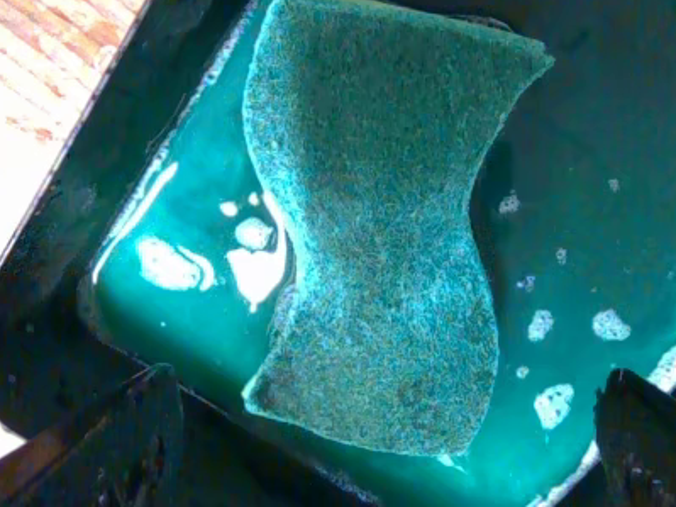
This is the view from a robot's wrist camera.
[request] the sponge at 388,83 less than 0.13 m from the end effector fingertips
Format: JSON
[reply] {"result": true}
